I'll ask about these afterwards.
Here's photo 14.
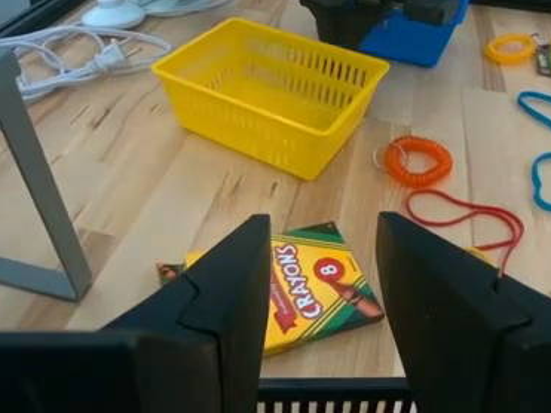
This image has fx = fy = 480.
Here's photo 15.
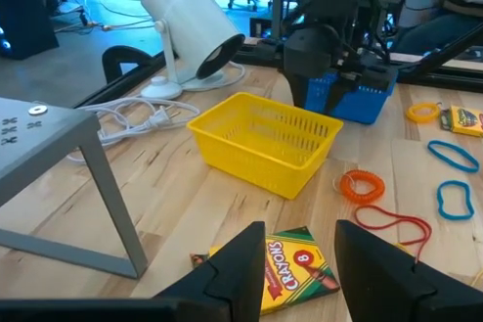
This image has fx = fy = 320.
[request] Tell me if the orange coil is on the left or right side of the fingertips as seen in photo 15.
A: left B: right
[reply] B: right
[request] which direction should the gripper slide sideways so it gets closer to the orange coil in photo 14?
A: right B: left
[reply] A: right
